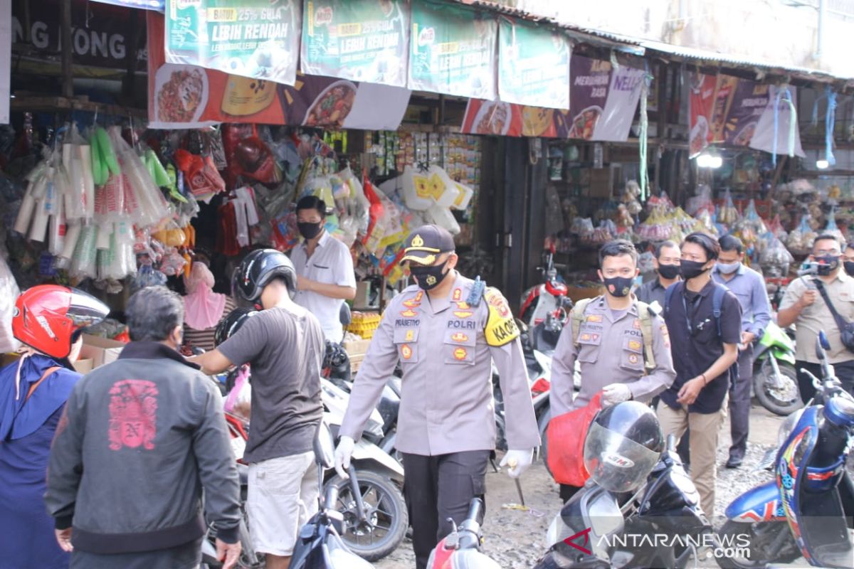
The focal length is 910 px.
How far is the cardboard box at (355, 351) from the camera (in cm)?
751.6
